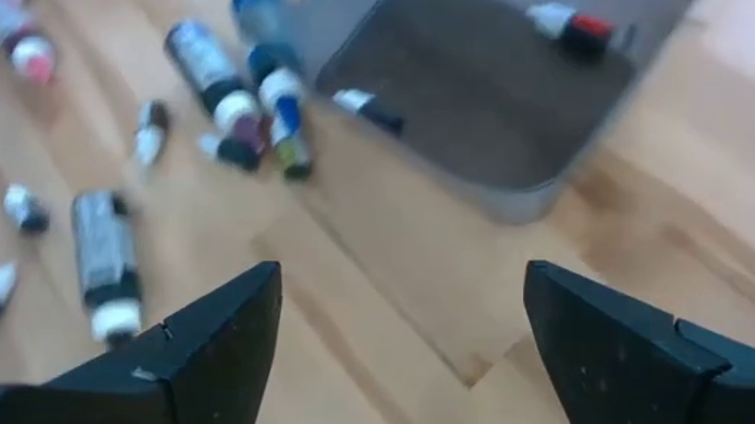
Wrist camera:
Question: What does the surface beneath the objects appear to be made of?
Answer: Wood.

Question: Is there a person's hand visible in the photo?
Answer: No, there is not.

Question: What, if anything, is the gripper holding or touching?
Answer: The gripper does not appear to be holding anything.

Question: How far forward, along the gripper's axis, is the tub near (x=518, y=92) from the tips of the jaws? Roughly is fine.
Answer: 19 centimeters.

